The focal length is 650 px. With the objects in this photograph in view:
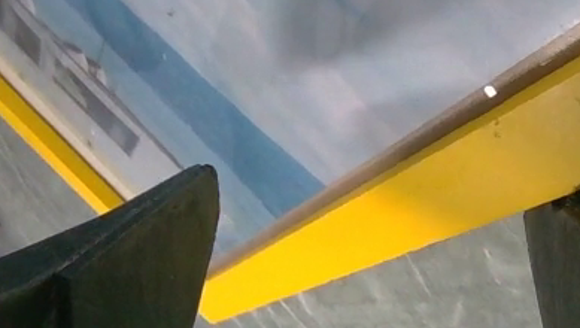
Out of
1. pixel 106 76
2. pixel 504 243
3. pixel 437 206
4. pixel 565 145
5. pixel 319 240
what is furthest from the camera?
pixel 106 76

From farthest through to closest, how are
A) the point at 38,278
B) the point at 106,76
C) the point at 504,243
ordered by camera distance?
the point at 106,76 > the point at 504,243 > the point at 38,278

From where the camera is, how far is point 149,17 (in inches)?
8.04

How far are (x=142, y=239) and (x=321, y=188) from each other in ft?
0.302

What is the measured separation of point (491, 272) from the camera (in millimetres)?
183

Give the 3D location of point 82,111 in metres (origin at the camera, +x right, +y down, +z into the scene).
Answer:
(-0.088, -0.024, 0.296)

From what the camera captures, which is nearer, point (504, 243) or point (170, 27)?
point (504, 243)

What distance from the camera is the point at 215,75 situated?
0.656 feet

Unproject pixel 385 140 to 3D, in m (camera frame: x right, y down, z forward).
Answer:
(0.024, -0.006, 0.163)

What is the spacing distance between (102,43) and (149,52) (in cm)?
3.0

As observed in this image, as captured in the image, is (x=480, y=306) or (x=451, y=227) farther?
(x=480, y=306)

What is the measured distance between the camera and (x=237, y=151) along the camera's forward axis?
0.221 metres

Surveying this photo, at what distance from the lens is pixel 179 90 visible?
0.222 m

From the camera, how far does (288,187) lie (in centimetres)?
21.2

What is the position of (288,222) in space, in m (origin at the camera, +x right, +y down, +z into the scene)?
(0.000, 0.019, 0.217)

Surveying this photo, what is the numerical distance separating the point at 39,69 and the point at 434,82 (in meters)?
0.212

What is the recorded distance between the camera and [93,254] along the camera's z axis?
0.098 m

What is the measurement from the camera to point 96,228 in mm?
110

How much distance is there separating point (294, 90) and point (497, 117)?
0.069 meters

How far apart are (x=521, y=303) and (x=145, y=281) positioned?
4.57 inches

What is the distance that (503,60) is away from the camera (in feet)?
0.401

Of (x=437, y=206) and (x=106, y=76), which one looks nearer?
(x=437, y=206)

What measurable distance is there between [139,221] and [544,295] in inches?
3.04
